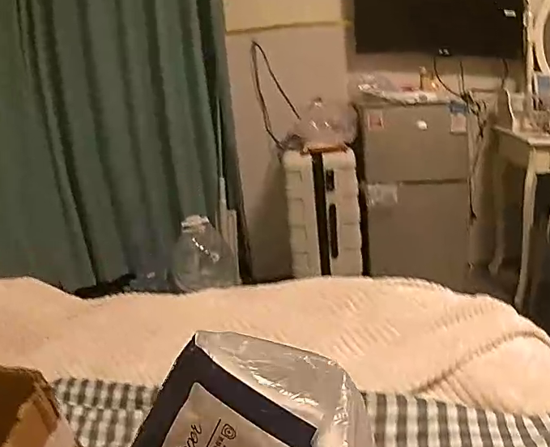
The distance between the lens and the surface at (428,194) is 1849 millimetres.
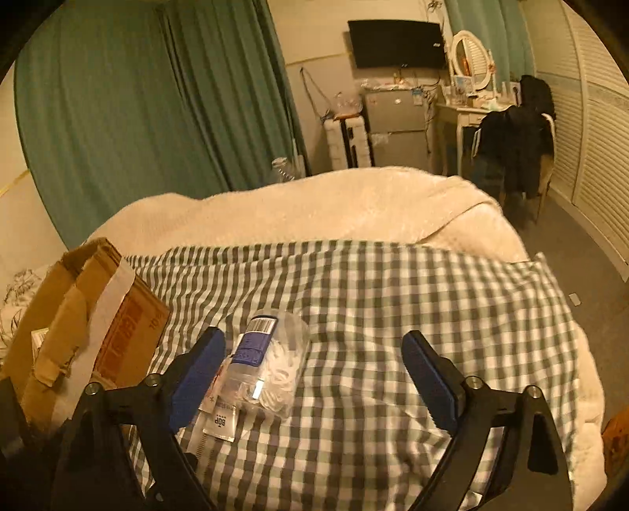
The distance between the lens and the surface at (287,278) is 279 millimetres.
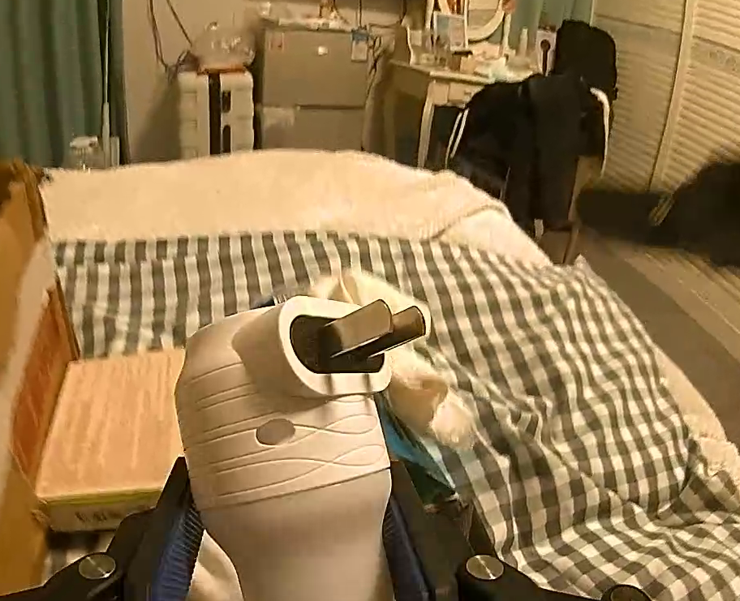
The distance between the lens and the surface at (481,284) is 398 millimetres.
